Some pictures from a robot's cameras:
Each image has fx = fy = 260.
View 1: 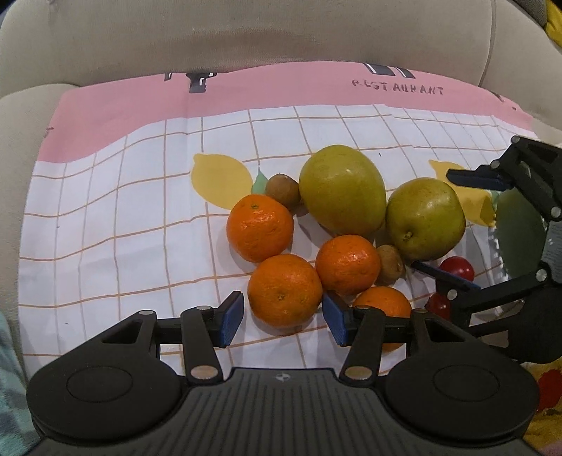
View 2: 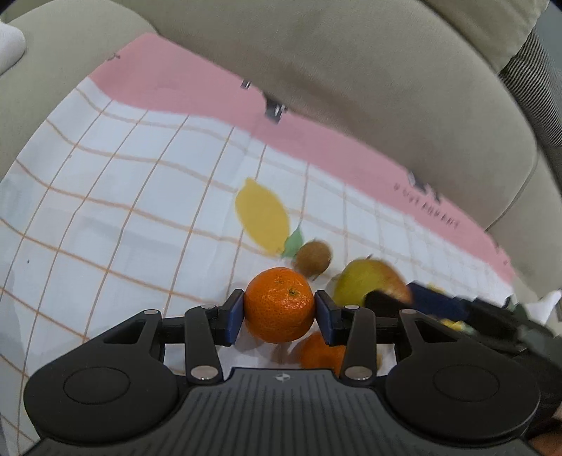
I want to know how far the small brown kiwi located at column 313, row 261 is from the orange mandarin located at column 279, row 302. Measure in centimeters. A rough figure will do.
7 centimetres
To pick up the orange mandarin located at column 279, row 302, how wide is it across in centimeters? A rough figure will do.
4 centimetres
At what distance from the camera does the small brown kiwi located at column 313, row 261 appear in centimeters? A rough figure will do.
19 centimetres
